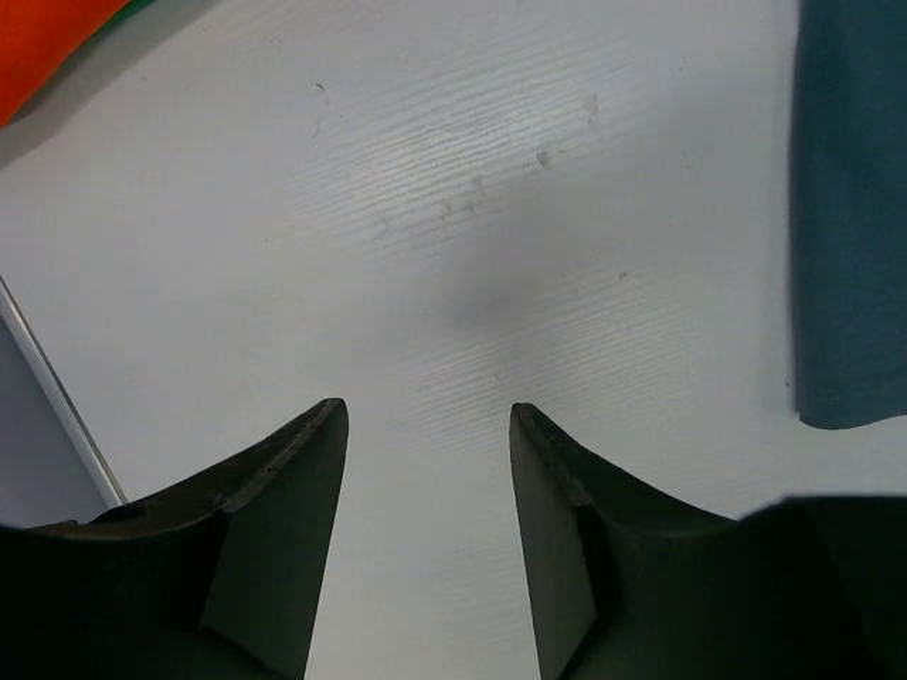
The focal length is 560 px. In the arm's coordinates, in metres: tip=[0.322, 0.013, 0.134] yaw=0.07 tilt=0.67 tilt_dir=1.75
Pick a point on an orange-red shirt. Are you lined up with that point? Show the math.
Orange-red shirt: pixel (43, 43)
Where the gripper would land if lowered vertically: (458, 330)
Error right in the picture ~ -0.159 m
Error up in the picture ~ 0.116 m
Picture right, in the arm's axes = (cos(yaw), sin(yaw)) = (cos(0.07), sin(0.07)) = (0.998, 0.070)
Picture up, in the arm's axes = (-sin(yaw), cos(yaw)) = (-0.070, 0.998)
Move = error right * picture right + error up * picture up = -0.159 * (0.998, 0.070) + 0.116 * (-0.070, 0.998) = (-0.167, 0.105) m
Goal = tip + move = (0.322, 0.013) + (-0.167, 0.105) = (0.155, 0.118) m
Length of the move = sqrt((-0.167)**2 + 0.105**2) = 0.197 m
Lined up (within 0.02 m)? 0.197 >= 0.02, so no
